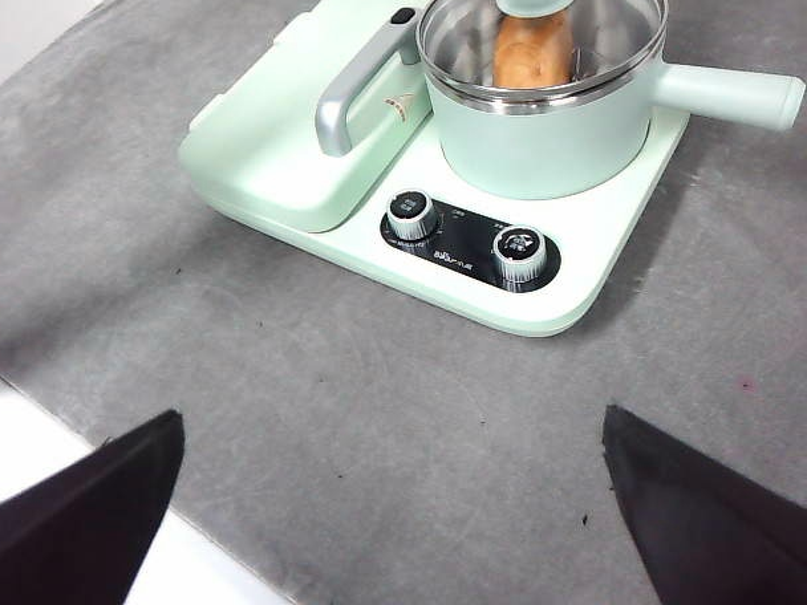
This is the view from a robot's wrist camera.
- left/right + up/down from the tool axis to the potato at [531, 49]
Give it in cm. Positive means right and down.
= [+8.9, -7.3]
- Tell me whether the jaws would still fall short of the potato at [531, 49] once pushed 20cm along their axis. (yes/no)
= yes
